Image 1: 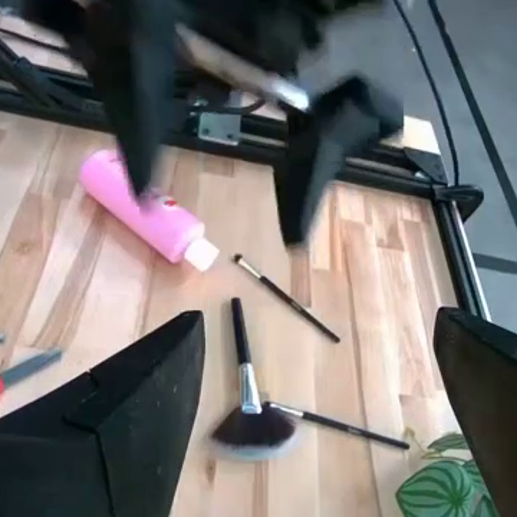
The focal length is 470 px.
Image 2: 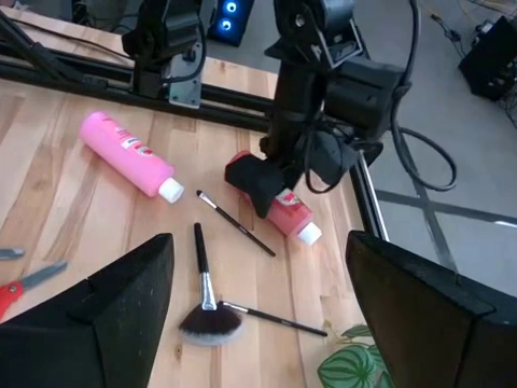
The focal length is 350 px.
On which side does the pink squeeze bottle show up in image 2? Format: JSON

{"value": "left"}

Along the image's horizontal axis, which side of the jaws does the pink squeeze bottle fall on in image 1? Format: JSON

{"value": "left"}

